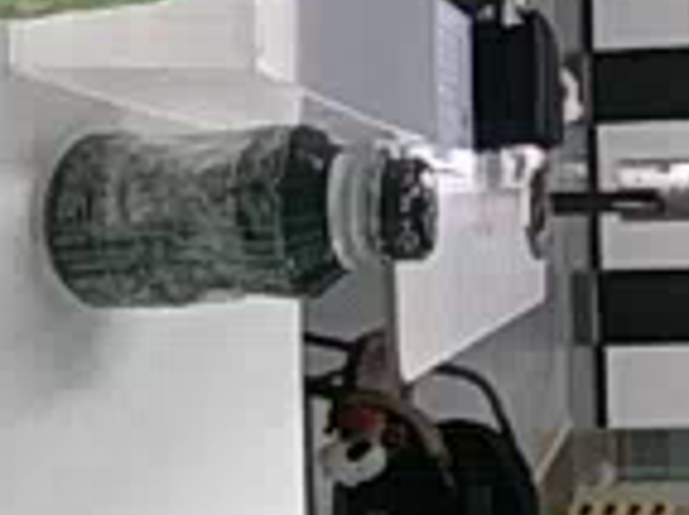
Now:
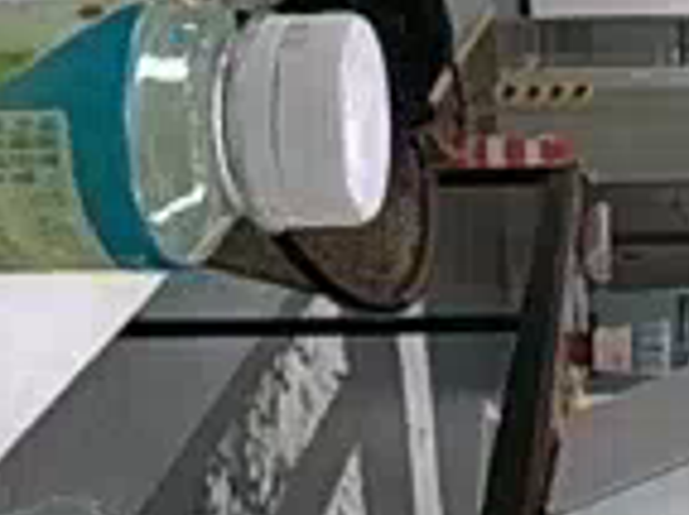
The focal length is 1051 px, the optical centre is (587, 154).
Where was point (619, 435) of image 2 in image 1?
out of view
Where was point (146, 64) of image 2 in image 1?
out of view
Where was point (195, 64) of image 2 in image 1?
out of view
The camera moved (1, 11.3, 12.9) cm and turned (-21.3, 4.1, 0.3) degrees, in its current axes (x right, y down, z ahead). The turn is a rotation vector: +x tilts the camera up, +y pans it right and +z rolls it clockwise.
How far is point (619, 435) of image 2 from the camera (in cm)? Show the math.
Same point in image 1: out of view, so can't triangulate
Depth ≈ 107.3 cm
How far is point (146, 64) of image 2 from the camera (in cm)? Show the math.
Same point in image 1: out of view, so can't triangulate
Depth ≈ 17.5 cm
